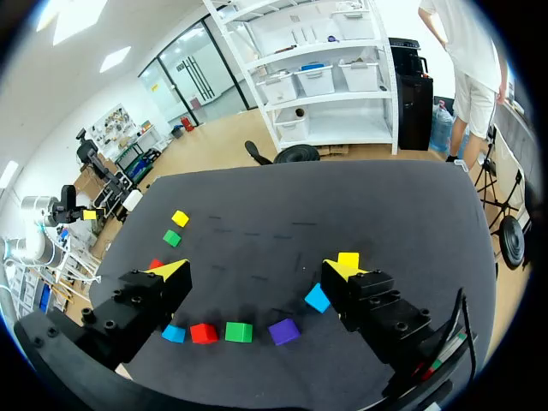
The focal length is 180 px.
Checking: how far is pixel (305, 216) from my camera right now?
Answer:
About 13.2 inches.
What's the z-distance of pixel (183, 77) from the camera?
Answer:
About 123.3 inches.
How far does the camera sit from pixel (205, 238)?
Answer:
About 15.6 inches.
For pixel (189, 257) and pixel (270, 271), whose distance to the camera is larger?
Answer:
Pixel (189, 257).
